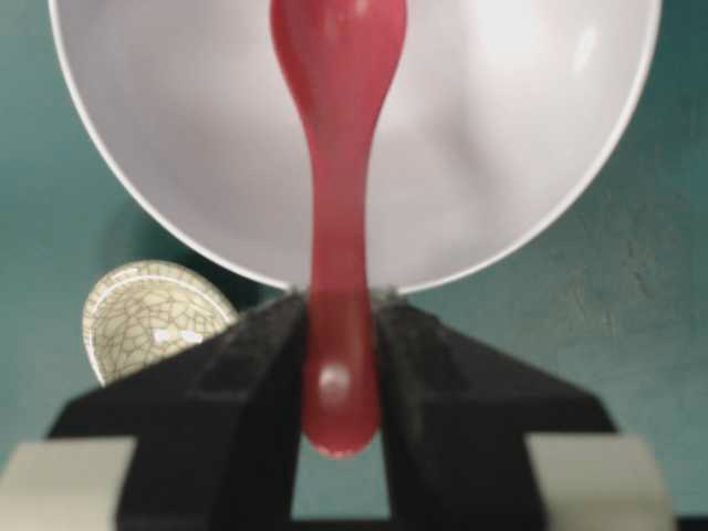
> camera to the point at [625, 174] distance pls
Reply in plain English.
Seen from the camera, the point at [625, 174] lies at a depth of 10.5 inches.
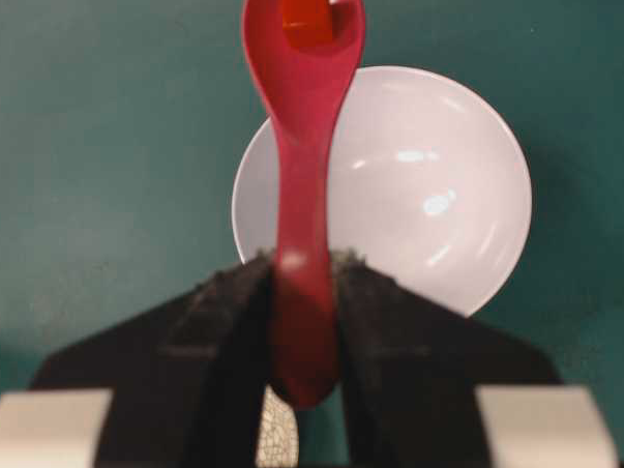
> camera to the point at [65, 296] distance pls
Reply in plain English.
Seen from the camera, the point at [65, 296] lies at a depth of 17.4 inches.
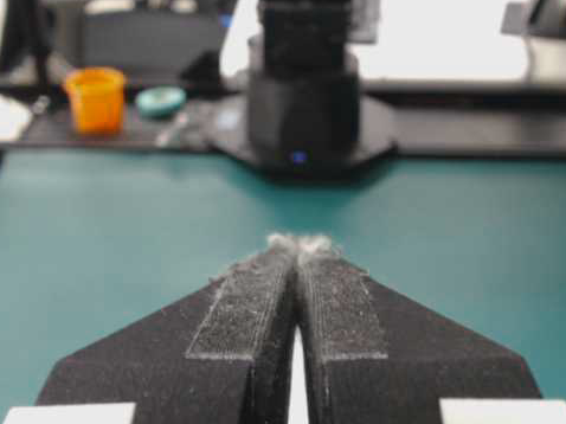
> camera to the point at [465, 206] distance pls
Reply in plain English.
Seen from the camera, the point at [465, 206] lies at a depth of 29.7 inches.
